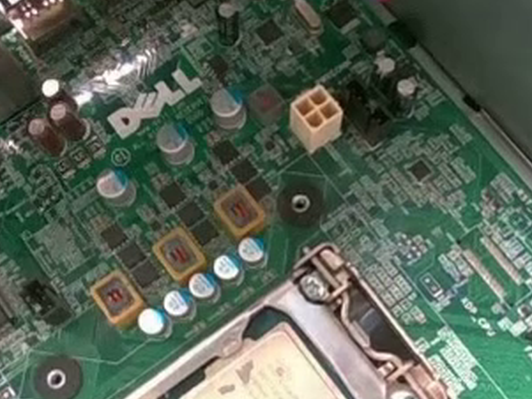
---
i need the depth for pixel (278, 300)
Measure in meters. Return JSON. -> {"answer_m": 0.169}
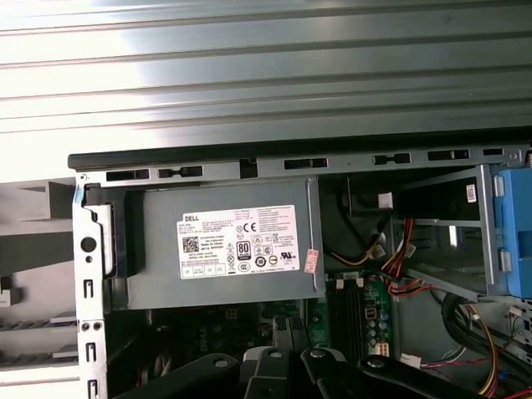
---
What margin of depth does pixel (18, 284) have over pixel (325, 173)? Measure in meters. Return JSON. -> {"answer_m": 0.155}
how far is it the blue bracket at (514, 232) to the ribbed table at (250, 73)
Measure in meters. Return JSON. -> {"answer_m": 0.301}
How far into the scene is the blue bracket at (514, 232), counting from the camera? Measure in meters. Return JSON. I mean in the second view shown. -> {"answer_m": 0.205}
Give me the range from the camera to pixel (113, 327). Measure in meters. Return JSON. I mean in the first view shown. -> {"answer_m": 0.171}
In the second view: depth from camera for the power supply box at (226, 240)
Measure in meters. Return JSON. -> {"answer_m": 0.215}
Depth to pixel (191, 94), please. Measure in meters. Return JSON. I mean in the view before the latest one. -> {"answer_m": 0.191}
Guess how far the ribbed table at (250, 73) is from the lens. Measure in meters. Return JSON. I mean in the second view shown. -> {"answer_m": 0.384}
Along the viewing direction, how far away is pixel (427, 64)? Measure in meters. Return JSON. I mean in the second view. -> {"answer_m": 0.386}
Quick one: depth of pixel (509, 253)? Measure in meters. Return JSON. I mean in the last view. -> {"answer_m": 0.209}
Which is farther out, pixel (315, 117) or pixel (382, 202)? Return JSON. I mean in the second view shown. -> {"answer": "pixel (315, 117)"}
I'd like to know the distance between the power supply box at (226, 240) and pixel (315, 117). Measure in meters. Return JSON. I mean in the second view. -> {"answer_m": 0.223}
